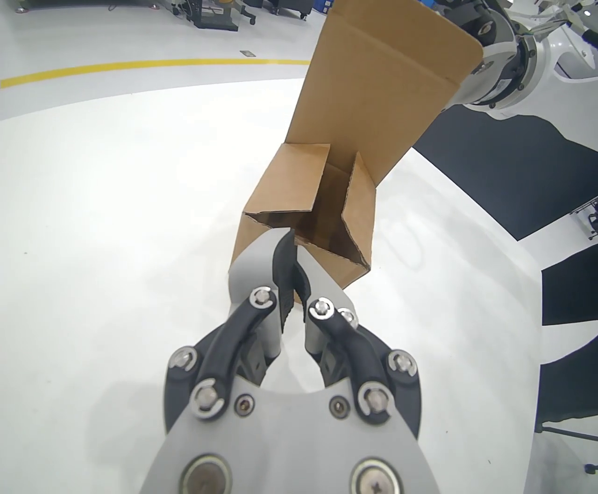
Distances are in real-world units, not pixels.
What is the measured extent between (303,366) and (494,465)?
0.200 metres

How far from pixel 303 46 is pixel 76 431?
386.9 cm

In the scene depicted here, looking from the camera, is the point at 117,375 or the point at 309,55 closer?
the point at 117,375

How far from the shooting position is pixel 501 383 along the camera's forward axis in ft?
0.717

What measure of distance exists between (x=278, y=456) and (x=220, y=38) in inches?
119.45

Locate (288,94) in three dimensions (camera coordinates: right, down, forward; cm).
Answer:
(-0.6, -28.0, 39.4)

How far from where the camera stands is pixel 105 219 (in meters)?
0.176

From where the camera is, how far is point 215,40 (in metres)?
2.030

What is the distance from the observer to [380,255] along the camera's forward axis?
0.842 ft

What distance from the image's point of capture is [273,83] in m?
0.398

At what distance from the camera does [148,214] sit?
0.627ft

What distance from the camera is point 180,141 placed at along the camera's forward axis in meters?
0.249

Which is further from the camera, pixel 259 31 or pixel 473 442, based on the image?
pixel 259 31

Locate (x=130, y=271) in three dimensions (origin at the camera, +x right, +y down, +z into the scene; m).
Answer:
(-0.120, 0.016, 0.162)

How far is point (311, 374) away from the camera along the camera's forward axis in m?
0.166

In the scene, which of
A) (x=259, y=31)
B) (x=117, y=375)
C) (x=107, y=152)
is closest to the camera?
(x=117, y=375)

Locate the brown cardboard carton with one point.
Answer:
[264, 224]

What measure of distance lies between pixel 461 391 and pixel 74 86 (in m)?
1.962
